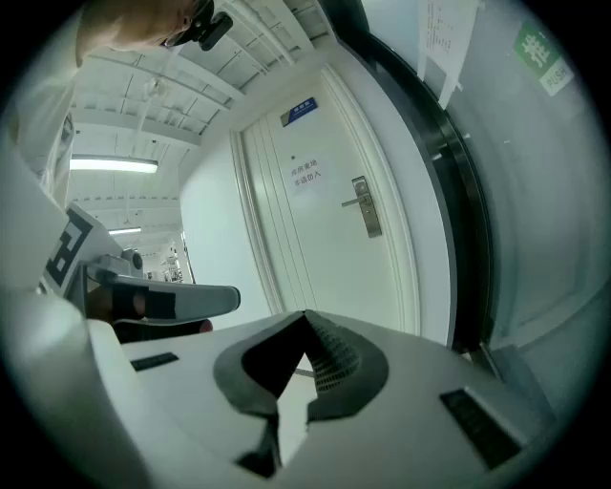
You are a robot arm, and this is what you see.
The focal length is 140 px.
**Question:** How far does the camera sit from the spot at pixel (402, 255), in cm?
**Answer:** 65.3 cm

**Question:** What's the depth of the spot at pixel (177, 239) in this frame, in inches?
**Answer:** 122.2 in

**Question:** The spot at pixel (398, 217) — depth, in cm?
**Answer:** 64.1 cm

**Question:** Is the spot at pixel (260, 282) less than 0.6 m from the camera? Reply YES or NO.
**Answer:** NO

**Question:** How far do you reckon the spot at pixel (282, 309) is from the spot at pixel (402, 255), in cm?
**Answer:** 96.4 cm

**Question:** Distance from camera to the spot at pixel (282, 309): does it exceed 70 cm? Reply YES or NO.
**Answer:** YES

